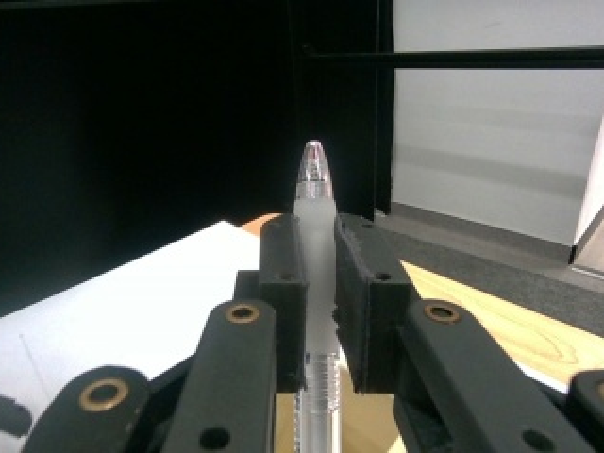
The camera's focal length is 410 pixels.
Query: How far back from the lens is the spot at pixel (110, 133) in centimeters?
Result: Roughly 90.1 cm
Query: Compute the depth of the spot at pixel (134, 148) in camera coordinates. In centimeters, please.
Result: Roughly 95.1 cm
Query: i need the depth for the spot at pixel (40, 59)
In centimeters, please.
Result: Roughly 76.6 cm
Query: Which object has the greater depth, the spot at pixel (82, 255) or the spot at pixel (548, 153)?
Result: The spot at pixel (548, 153)
Query: Quick check: how far is the spot at pixel (469, 253) from the spot at pixel (110, 133) in centimeters?
Result: Roughly 138.6 cm
Query: Say the depth of the spot at pixel (469, 253). In centimeters, please.
Result: Roughly 168.2 cm
Query: The spot at pixel (74, 155) is how far from the camera in centimeters?
Result: Roughly 85.5 cm
Query: If I drew a straight line from the spot at pixel (548, 153) to the spot at pixel (134, 148), how long would it be in centimeters?
Result: Roughly 135.3 cm
